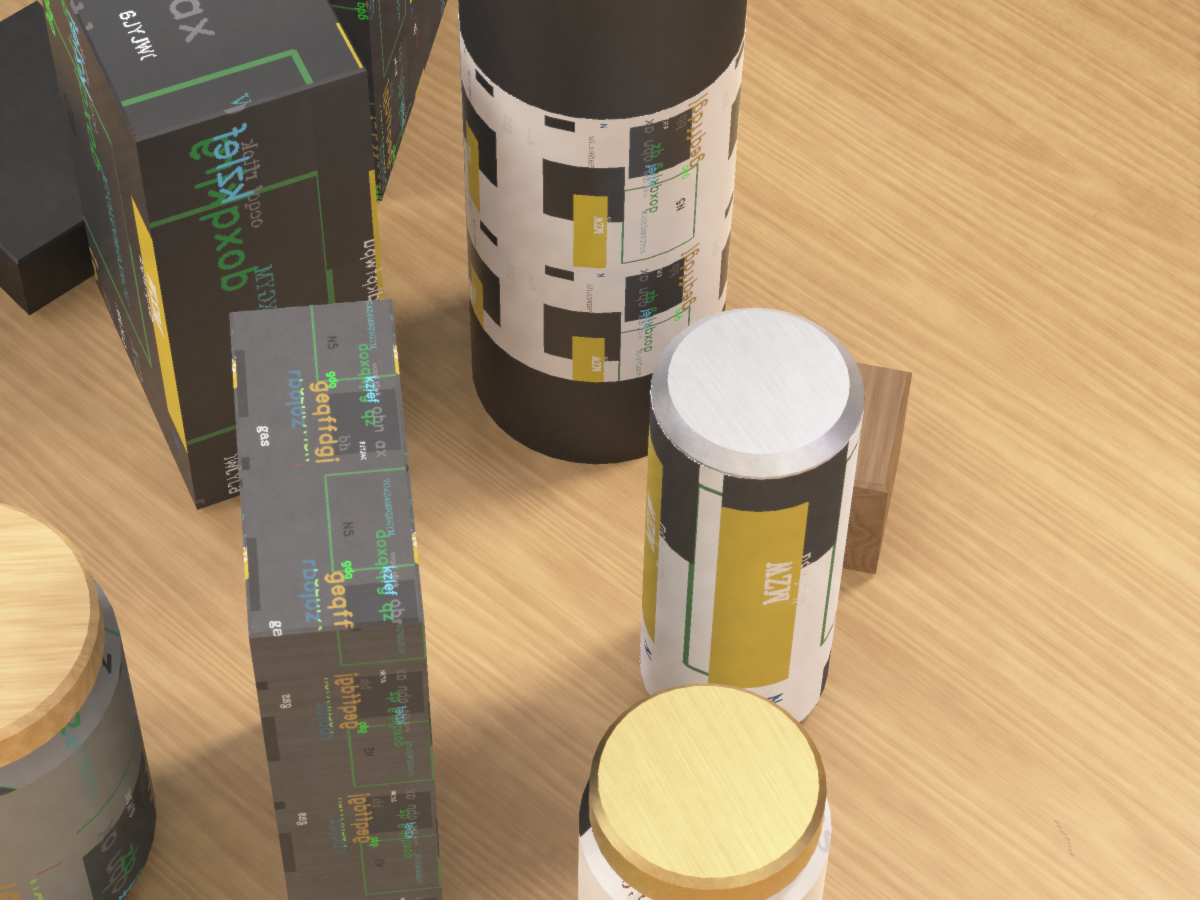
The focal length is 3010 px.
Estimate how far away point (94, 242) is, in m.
0.901
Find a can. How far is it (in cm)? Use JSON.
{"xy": [748, 505], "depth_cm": 74.1}
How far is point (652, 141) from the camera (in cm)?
78.3
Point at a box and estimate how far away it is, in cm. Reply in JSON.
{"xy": [215, 188], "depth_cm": 77.9}
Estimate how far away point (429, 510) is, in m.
0.883
